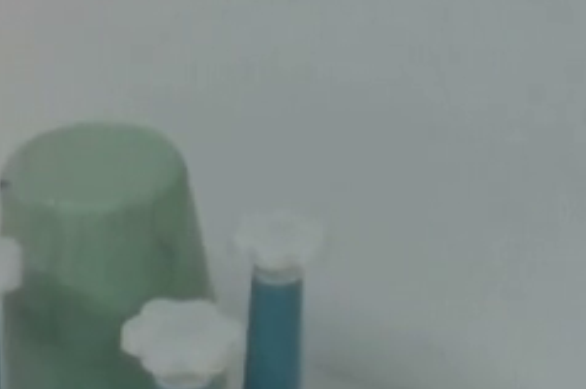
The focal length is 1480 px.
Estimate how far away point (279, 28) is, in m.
0.55
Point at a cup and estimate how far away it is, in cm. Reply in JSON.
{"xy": [92, 284], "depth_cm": 41.1}
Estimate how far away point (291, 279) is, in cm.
44.1
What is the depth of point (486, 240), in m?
0.55
